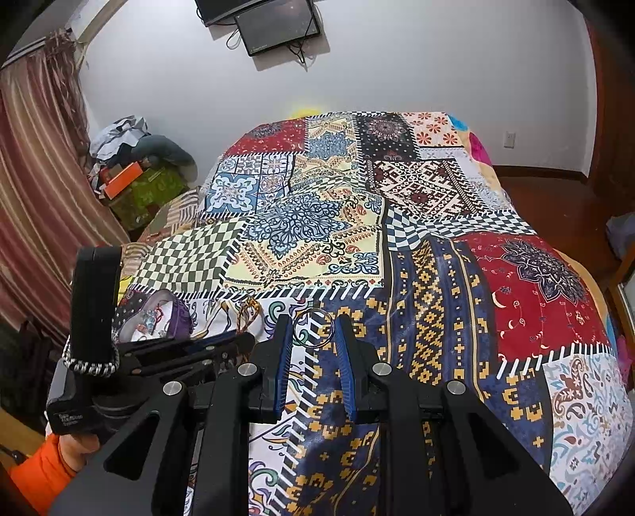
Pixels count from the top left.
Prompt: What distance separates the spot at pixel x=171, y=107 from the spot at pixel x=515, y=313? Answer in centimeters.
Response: 184.6

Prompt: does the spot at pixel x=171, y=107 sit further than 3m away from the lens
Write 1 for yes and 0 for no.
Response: 0

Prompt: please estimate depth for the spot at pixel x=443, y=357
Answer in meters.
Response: 0.133

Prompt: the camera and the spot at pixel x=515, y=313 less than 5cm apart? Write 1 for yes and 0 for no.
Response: 0

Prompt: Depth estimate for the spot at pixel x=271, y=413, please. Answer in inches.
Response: 2.5

